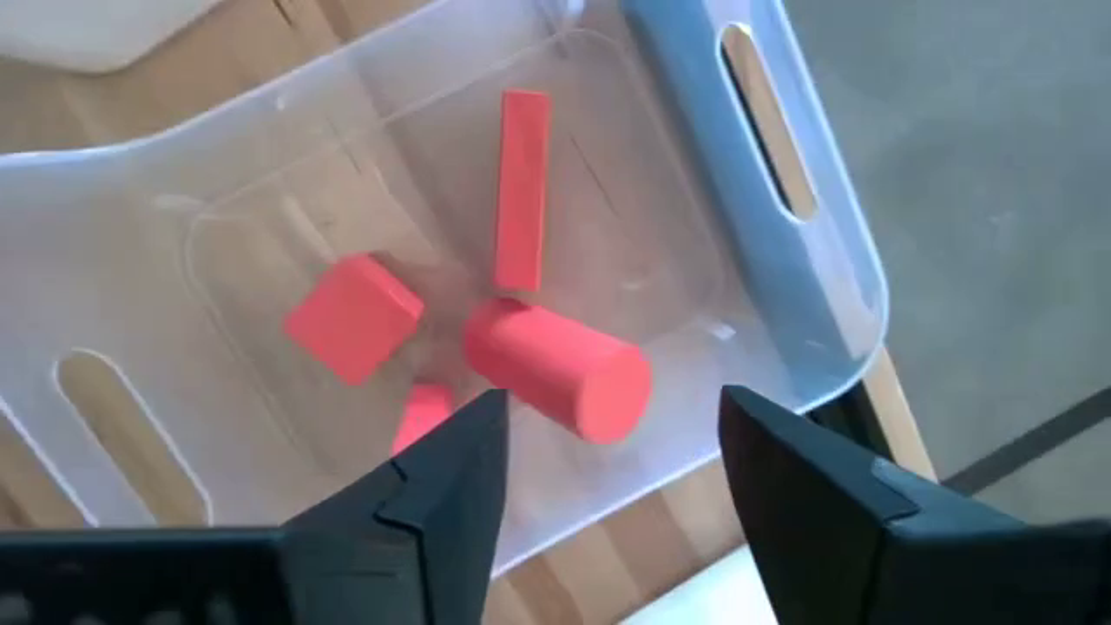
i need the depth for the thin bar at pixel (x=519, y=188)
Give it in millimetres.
180 mm
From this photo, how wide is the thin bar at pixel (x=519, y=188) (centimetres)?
1.6 cm
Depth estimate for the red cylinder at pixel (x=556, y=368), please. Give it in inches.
6.2 in
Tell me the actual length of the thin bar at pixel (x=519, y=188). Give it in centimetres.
6.3 cm
